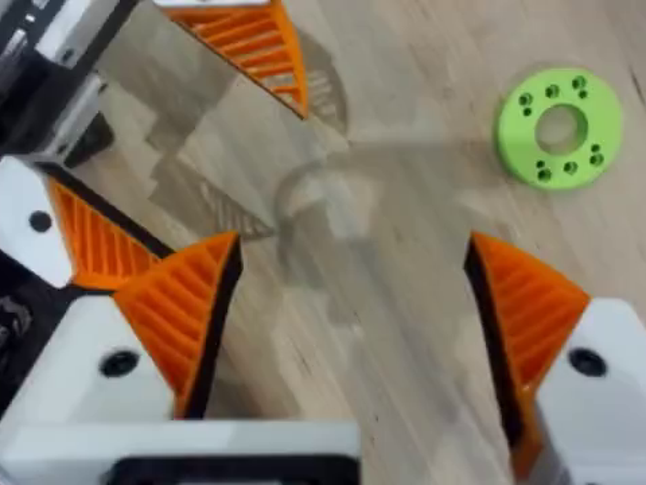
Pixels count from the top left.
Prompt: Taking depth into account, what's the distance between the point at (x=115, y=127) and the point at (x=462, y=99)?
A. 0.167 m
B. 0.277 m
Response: B. 0.277 m

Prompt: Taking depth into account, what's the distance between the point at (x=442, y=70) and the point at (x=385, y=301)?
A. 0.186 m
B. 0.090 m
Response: A. 0.186 m

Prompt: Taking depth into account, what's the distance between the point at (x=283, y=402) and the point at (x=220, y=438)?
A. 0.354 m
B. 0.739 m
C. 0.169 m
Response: A. 0.354 m

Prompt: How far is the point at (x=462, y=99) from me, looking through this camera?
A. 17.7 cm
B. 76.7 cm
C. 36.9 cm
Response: C. 36.9 cm

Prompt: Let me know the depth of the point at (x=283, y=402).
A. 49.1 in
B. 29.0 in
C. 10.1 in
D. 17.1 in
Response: D. 17.1 in

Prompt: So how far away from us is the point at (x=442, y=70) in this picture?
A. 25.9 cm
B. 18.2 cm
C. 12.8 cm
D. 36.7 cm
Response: D. 36.7 cm

